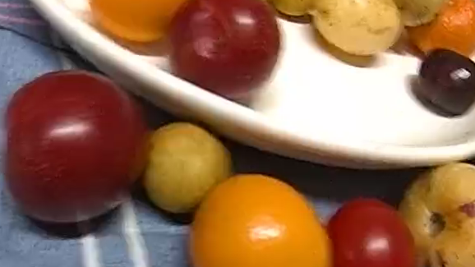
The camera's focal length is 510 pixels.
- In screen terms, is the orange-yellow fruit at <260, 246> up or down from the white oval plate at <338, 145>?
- Down
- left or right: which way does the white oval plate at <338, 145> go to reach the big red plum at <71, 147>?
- Left
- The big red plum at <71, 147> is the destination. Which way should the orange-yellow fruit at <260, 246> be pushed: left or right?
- Left
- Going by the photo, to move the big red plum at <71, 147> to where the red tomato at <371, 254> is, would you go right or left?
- Right
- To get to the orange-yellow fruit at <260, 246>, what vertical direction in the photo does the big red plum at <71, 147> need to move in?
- Down
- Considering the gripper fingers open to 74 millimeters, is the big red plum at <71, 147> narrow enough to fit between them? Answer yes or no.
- Yes
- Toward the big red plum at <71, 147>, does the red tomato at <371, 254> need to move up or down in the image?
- Up
